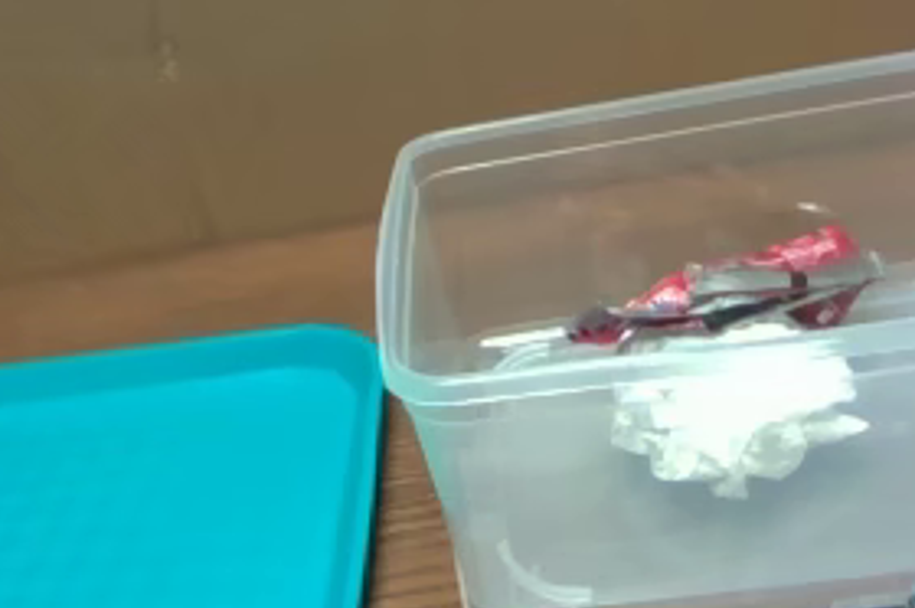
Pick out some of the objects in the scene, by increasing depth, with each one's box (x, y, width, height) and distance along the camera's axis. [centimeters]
1. crumpled white paper: [611, 324, 258, 176], 27.6 cm
2. red snack wrapper: [565, 222, 314, 124], 39.5 cm

